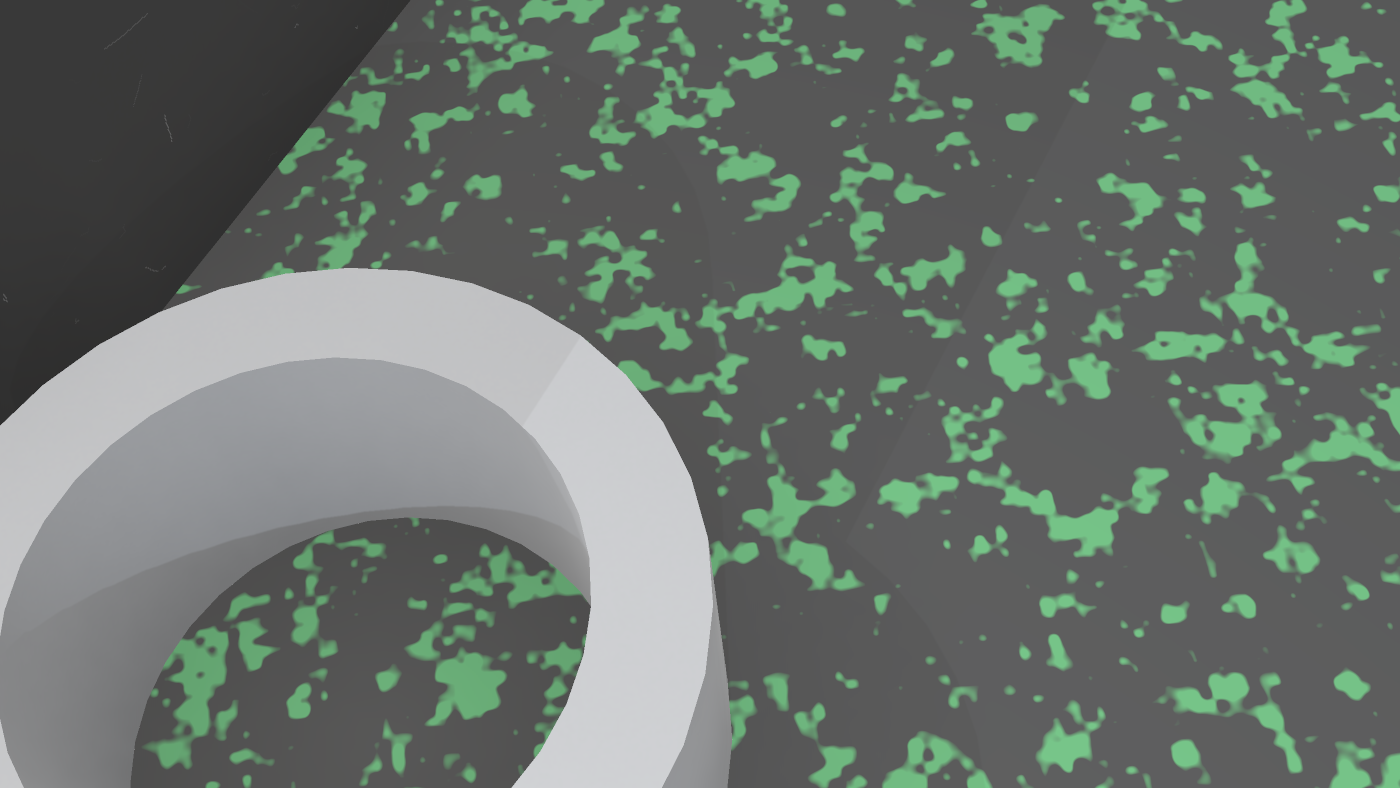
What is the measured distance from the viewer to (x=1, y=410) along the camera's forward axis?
27.1 centimetres

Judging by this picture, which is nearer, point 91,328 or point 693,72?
point 91,328

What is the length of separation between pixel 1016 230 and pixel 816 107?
0.046 m

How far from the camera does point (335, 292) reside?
240 mm

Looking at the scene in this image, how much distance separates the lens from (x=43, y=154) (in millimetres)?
258

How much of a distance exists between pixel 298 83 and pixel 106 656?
0.385ft

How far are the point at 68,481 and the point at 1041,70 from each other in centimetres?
18.8

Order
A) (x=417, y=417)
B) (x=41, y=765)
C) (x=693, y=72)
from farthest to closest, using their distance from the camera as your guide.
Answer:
(x=693, y=72)
(x=417, y=417)
(x=41, y=765)

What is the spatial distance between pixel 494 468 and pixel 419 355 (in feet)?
0.081

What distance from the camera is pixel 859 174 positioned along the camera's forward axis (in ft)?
1.004

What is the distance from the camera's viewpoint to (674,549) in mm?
215

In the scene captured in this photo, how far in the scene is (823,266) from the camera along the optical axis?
0.296m

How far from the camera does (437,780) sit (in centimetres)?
25.1

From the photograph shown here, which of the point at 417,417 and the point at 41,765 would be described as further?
the point at 417,417

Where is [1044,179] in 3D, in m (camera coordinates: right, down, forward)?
(0.062, -0.039, 0.303)

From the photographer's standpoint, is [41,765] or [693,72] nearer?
[41,765]

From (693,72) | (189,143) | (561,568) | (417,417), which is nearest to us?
(417,417)

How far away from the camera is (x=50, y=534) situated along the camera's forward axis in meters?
0.225

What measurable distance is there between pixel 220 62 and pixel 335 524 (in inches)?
3.27

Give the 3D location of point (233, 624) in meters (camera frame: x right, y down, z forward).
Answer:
(-0.074, 0.037, 0.267)

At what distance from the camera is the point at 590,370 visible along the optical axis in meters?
0.230

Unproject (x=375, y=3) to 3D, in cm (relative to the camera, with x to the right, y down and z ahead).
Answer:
(-6.3, -7.6, 32.6)

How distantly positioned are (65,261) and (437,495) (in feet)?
0.235
